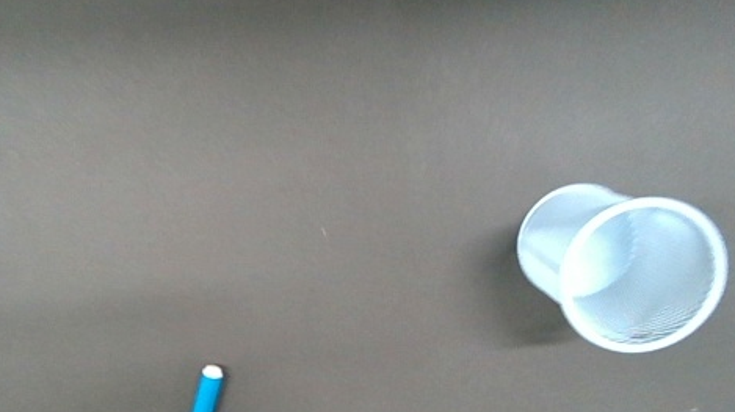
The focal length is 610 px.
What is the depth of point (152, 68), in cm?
43.3
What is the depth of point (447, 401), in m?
0.468
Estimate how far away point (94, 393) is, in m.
0.493
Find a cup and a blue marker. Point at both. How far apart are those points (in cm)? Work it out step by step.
Cup: at (632, 267), depth ~ 41.9 cm
Blue marker: at (210, 381), depth ~ 47.0 cm
Gap in the image plane ~ 31.2 cm
Depth gap = 47.0 - 41.9 = 5.1 cm
Distance = sqrt(gap in the image plane**2 + depth gap**2) = sqrt(31.2**2 + 5.1**2) = 31.6 cm
